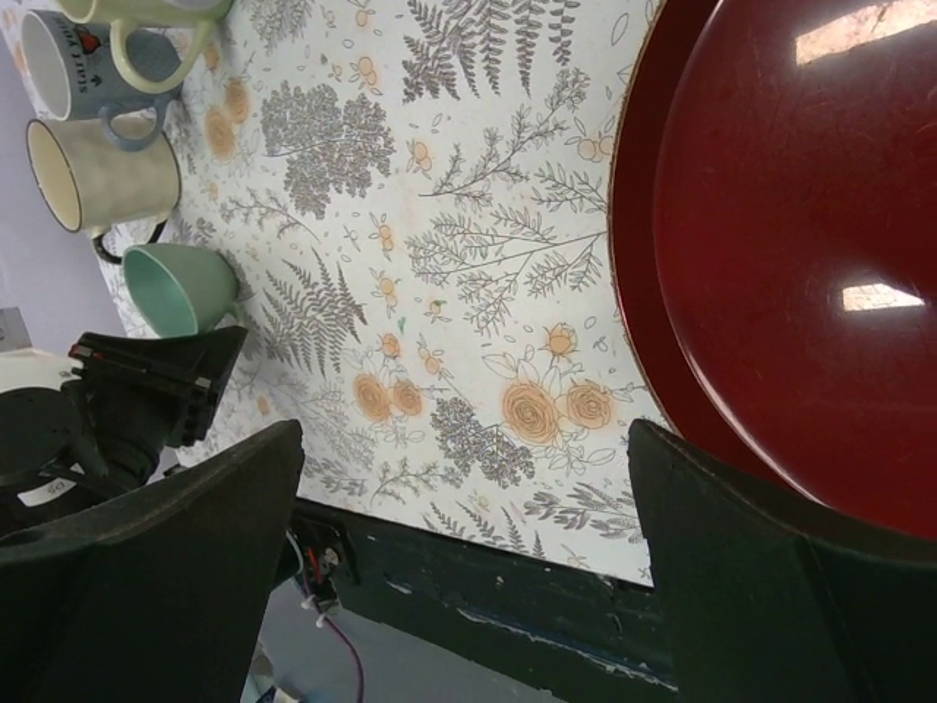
### In the unaltered camera image, is the handle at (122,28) to the right or left of the gripper?
Left

### Splitting the image down the middle, would the left piece hold less or more of the handle than the right piece?
More

### Does the white mug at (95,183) come after or before the image centre in a left-to-right scan?
Before

### For a grab at the centre of this view, which way would the grab be too far relative to the white mug, right or left?
Right

